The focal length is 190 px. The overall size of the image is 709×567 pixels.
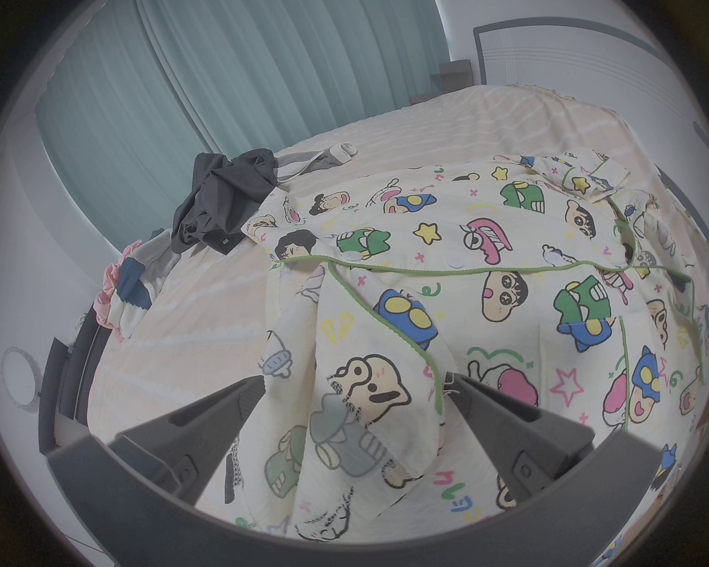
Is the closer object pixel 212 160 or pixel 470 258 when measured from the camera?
pixel 470 258

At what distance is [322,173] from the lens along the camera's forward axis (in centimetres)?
38.7

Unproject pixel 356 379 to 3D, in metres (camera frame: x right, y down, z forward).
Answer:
(0.001, 0.052, 0.096)

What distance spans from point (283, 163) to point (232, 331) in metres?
0.483

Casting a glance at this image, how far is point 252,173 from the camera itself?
0.250 m

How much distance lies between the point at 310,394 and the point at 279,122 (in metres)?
1.469

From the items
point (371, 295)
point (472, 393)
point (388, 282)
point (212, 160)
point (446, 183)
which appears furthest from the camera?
point (212, 160)

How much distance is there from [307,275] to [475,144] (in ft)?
1.275

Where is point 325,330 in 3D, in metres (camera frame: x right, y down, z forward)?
(-0.018, 0.030, 0.117)

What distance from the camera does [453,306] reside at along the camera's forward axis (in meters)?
0.125

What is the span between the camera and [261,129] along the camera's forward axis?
0.963m

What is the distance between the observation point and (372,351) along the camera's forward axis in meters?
0.100

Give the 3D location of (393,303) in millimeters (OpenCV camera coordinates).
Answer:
(23, 12, 110)

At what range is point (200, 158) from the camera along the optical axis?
335 millimetres

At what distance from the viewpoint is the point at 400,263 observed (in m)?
0.145

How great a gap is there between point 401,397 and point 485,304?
0.085 m

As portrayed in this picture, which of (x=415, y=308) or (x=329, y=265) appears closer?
(x=415, y=308)

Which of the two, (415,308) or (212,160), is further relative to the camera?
(212,160)

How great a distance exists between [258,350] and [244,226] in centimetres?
14.7

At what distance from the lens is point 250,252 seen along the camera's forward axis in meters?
0.268

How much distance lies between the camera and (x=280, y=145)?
1.075m

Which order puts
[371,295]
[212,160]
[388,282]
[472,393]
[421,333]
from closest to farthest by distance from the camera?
[472,393] < [421,333] < [371,295] < [388,282] < [212,160]

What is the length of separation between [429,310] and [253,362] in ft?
0.498
